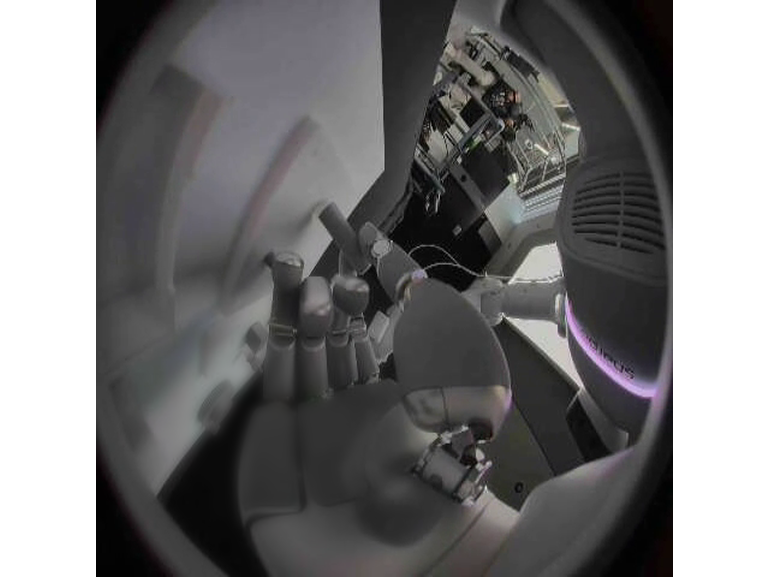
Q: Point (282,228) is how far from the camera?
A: 0.092 m
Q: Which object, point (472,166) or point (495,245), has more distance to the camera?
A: Point (495,245)
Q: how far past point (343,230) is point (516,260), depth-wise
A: 1.786 m
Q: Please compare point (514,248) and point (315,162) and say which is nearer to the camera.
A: Point (315,162)
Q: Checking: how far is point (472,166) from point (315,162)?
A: 1.170 m
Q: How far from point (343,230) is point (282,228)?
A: 0.049 m
